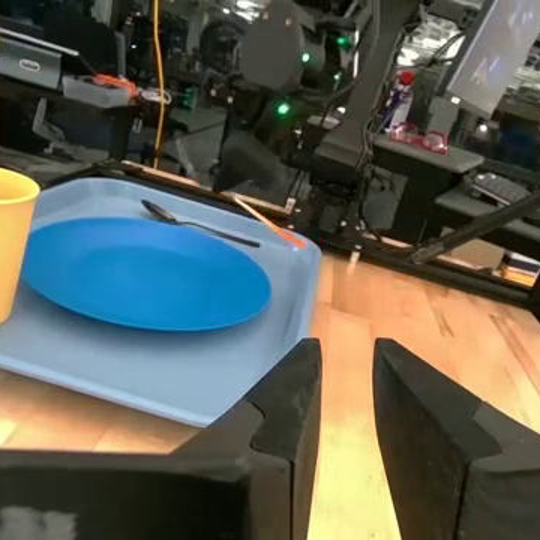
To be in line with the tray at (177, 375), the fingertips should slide eleven centimetres left.
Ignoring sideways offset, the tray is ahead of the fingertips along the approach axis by twenty-four centimetres.
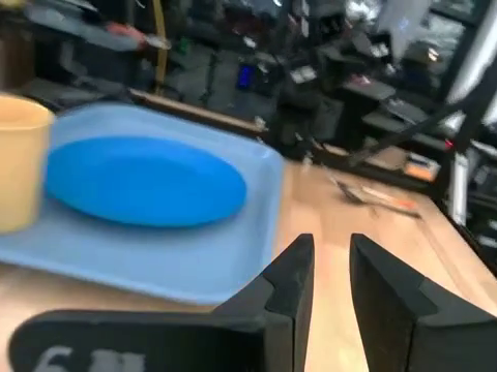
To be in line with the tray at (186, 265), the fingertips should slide thirteen centimetres left.
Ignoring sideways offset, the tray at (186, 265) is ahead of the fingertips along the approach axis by twenty centimetres.
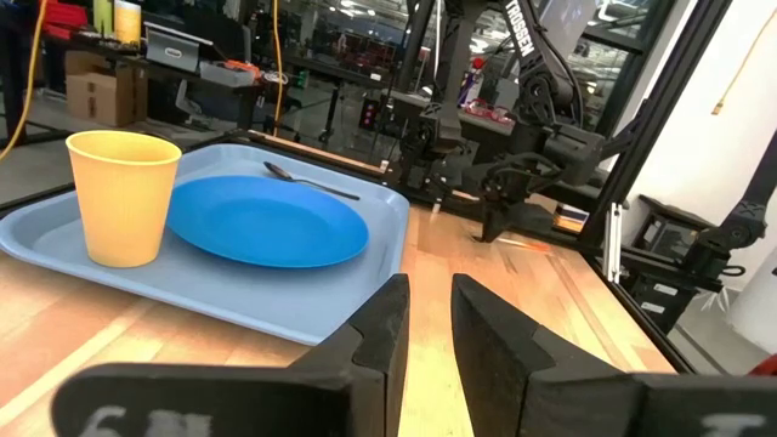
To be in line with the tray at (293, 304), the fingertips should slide eleven centimetres left.
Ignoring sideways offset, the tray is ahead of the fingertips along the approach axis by twenty-four centimetres.
